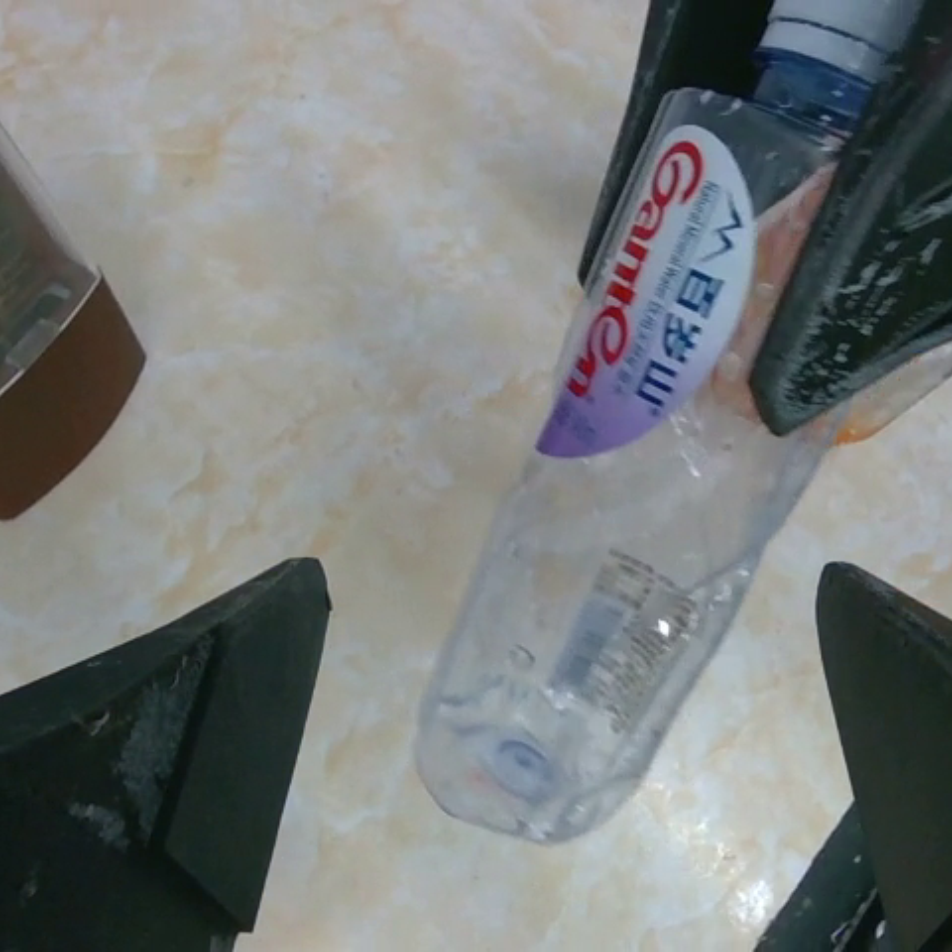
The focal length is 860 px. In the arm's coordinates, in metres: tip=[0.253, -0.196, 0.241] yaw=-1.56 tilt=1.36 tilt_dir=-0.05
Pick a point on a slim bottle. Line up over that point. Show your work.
Slim bottle: at (659, 486)
Spot straight below the gripper: (531, 625)
Offset right in the image ≈ 0.014 m
Offset up in the image ≈ 0.018 m
Image right, in the arm's axes = (cos(yaw), sin(yaw)) = (cos(-1.56), sin(-1.56)) = (0.011, -1.000)
Image up, in the arm's axes = (-sin(yaw), cos(yaw)) = (1.000, 0.011)
Move = offset right × image right + offset up × image up = 0.014 × (0.011, -1.000) + 0.018 × (1.000, 0.011) = (0.018, -0.014) m
Target = tip + move = (0.253, -0.196) + (0.018, -0.014) = (0.271, -0.210) m
Distance to move = √(0.018² + (-0.014)²) = 0.023 m
Lined up before moving (within 0.02 m)? 0.023 ≥ 0.02, so no
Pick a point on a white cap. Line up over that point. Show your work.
White cap: at (822, 40)
Spot straight below the gripper: (531, 625)
Offset right in the image ≈ 0.026 m
Offset up in the image ≈ 0.078 m
Image right, in the arm's axes = (cos(yaw), sin(yaw)) = (cos(-1.56), sin(-1.56)) = (0.011, -1.000)
Image up, in the arm's axes = (-sin(yaw), cos(yaw)) = (1.000, 0.011)
Move = offset right × image right + offset up × image up = 0.026 × (0.011, -1.000) + 0.078 × (1.000, 0.011) = (0.078, -0.025) m
Target = tip + move = (0.253, -0.196) + (0.078, -0.025) = (0.331, -0.221) m
Distance to move = √(0.078² + (-0.025)²) = 0.082 m
Lined up before moving (within 0.02 m)? 0.082 ≥ 0.02, so no
